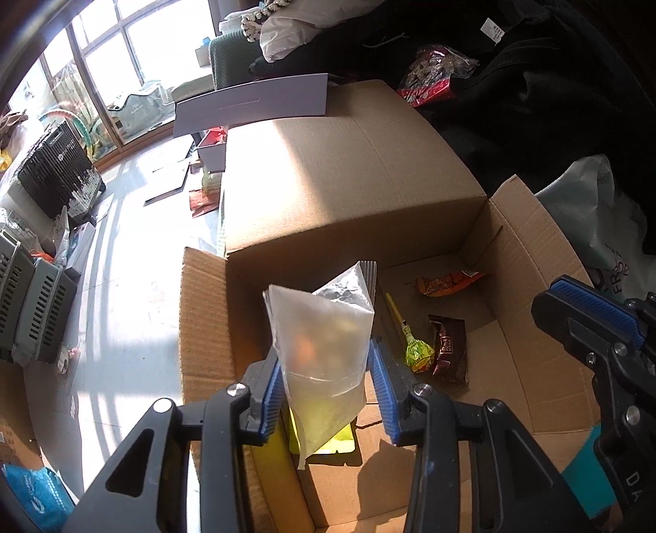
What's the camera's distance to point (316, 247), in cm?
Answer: Depth: 19.2 centimeters.
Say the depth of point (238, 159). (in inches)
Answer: 8.4 inches, roughly.
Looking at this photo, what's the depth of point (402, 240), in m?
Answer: About 0.213 meters.
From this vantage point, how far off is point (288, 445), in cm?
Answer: Estimated at 17.2 centimeters.
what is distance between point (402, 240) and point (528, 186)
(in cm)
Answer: Just about 16.9 centimeters.
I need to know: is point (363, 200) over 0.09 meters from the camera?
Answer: Yes.
